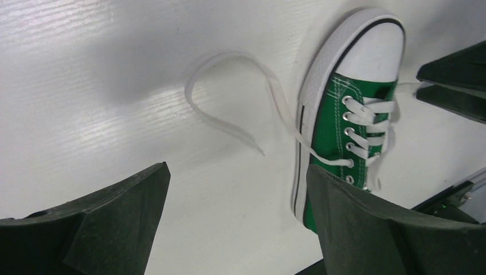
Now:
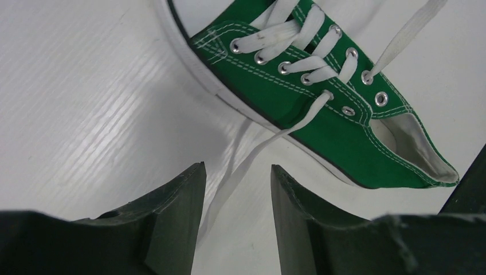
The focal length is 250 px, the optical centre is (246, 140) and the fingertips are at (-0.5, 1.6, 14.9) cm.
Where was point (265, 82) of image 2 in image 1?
[333, 127]
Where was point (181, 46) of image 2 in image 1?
[325, 68]
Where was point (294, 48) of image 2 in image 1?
[364, 128]
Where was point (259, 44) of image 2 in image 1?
[357, 111]
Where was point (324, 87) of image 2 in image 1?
[353, 158]
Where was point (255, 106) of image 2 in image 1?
[317, 134]
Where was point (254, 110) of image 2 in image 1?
[313, 135]
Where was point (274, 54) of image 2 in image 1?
[355, 121]
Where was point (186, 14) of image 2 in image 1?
[348, 61]
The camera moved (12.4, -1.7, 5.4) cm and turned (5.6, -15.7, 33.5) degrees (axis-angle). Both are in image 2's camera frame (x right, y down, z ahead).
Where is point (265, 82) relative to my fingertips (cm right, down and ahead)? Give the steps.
Same point in image 1: (333, 127)
Lens distortion: small
With the camera's turn undone = (333, 127) rotated by (-5.6, 15.7, -33.5) degrees = (396, 77)
Shift in x = 396 − 265 = 131 px
Pixels from centre = 396 − 246 = 150 px
Depth = (focal length × move right − pixels from centre × move ahead) / shift = (250 × 12.4 − 150 × 5.4) / 131 = (3100 − 810) / 131 = 2290 / 131 = 17.5 cm
Right of the camera = (x − centre x) × depth / focal length = (265 − 246) × 17.5 / 250 = 1.3 cm
Down from the camera = (y − centre y) × depth / focal length = (82 − 140) × 17.5 / 250 = -4.1 cm
Offset = (right, down, depth) − fingertips = (1.3, -4.1, 17.5) − (-0.5, 1.6, 14.9) = (1.8, -5.7, 2.6) cm
Between the fingers? no
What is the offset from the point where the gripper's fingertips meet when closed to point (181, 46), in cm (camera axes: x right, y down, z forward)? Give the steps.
Same point in image 1: (325, 68)
Lens distortion: small
With the camera's turn undone = (325, 68) rotated by (-5.6, 15.7, -33.5) degrees = (348, 33)
Shift in x = 348 − 181 = 167 px
Pixels from centre = 348 − 246 = 102 px
Depth = (focal length × move right − pixels from centre × move ahead) / shift = (250 × 12.4 − 102 × 5.4) / 167 = (3100 − 550.8) / 167 = 2549.2 / 167 = 15.3 cm
Right of the camera = (x − centre x) × depth / focal length = (181 − 246) × 15.3 / 250 = -4.0 cm
Down from the camera = (y − centre y) × depth / focal length = (46 − 140) × 15.3 / 250 = -5.8 cm
Offset = (right, down, depth) − fingertips = (-4.0, -5.8, 15.3) − (-0.5, 1.6, 14.9) = (-3.5, -7.4, 0.4) cm
Between the fingers? no
